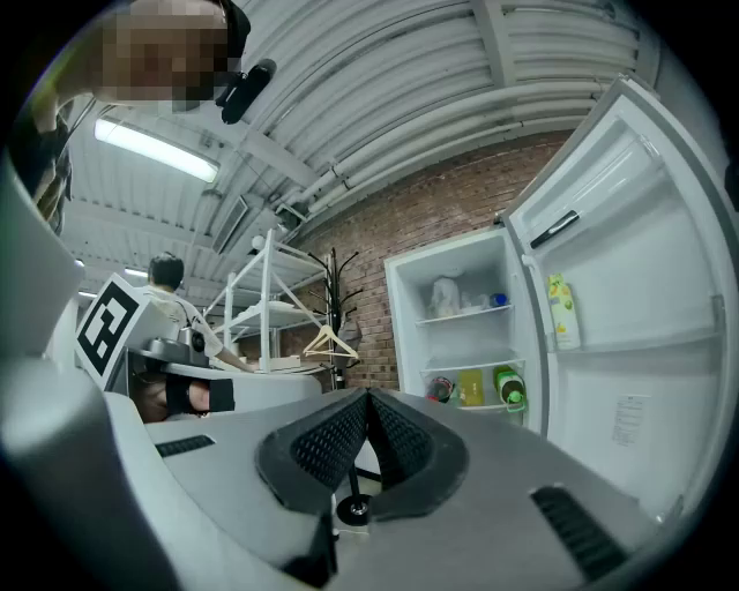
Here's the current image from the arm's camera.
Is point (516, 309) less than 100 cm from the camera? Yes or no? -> yes
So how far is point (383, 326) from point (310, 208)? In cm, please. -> ~140.0 cm
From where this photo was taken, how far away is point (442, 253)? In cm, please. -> It's 60.5 cm away.
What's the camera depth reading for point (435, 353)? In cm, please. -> Approximately 93.5 cm.
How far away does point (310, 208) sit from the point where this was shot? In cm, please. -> The camera is 165.7 cm from point (310, 208).
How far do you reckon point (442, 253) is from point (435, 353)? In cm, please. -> It comes to 59.7 cm.
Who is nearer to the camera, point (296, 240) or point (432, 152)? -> Going with point (432, 152).
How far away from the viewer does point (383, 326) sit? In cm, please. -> 129.2 cm or so.
